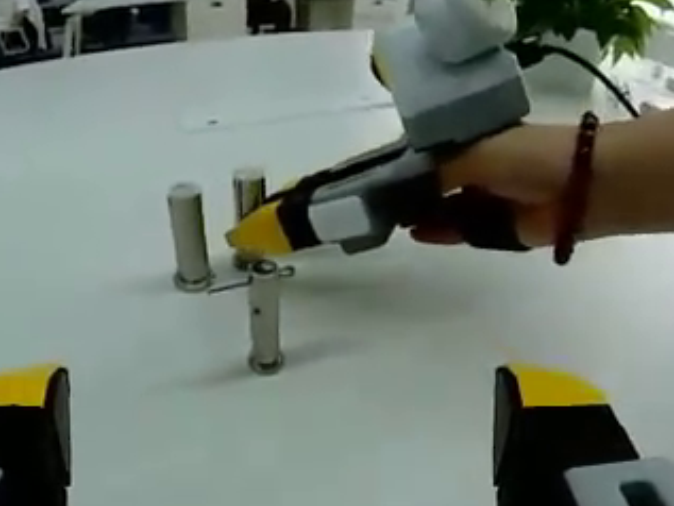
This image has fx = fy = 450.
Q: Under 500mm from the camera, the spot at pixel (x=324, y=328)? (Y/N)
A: Y
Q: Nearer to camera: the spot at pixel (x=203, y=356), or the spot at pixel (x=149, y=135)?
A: spot at pixel (x=203, y=356)
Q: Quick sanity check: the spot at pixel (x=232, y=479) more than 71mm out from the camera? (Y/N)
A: Y
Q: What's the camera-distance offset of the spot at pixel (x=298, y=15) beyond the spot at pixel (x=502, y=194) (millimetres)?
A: 3334
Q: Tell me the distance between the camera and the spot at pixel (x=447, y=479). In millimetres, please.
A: 176
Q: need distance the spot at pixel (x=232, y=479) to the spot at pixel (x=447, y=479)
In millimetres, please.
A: 90
